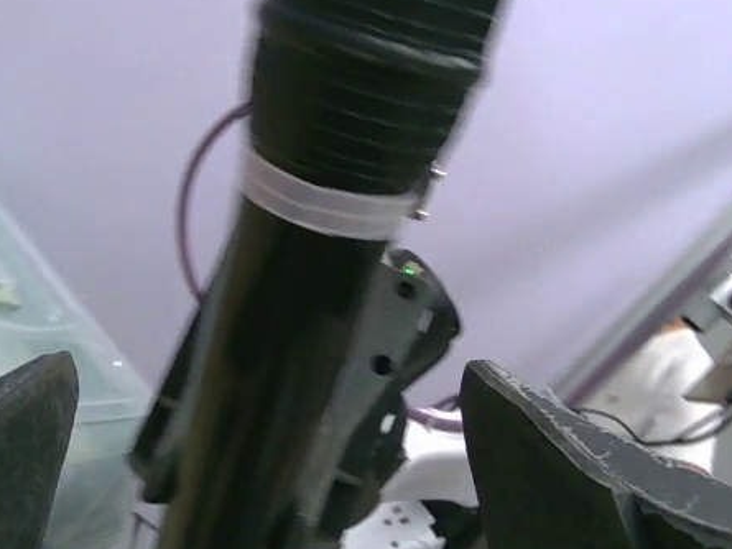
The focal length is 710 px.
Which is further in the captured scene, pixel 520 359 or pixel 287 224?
pixel 520 359

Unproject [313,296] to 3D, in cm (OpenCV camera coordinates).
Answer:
(-1.1, 0.4, 14.1)

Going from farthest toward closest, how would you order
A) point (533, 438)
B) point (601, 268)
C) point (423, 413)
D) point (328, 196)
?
point (601, 268) → point (423, 413) → point (328, 196) → point (533, 438)

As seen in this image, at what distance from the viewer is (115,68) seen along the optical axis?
65.8 centimetres

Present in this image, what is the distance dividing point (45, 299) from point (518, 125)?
479mm

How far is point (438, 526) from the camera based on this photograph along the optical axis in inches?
22.62

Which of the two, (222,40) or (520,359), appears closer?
(222,40)

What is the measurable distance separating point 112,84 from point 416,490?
463mm

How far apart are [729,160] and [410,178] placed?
743 millimetres

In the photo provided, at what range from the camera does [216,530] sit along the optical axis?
0.551ft

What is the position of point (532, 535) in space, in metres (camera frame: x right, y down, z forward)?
(0.024, 0.038, 0.107)

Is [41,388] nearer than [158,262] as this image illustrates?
Yes

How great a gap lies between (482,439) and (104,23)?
0.64 meters

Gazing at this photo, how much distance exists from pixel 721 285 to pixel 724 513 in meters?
0.78

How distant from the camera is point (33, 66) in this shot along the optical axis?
64.6 centimetres

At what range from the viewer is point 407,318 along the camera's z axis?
26.2 centimetres

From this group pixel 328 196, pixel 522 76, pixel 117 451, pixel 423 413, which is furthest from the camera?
pixel 522 76

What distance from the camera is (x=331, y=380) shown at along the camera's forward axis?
0.512 ft

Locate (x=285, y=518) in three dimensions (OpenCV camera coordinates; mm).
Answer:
(-20, 59, 174)

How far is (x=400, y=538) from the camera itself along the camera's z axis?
0.55 meters

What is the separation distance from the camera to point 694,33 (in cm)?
72.9

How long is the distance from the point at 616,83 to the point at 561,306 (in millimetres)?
237

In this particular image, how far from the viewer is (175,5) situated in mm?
652
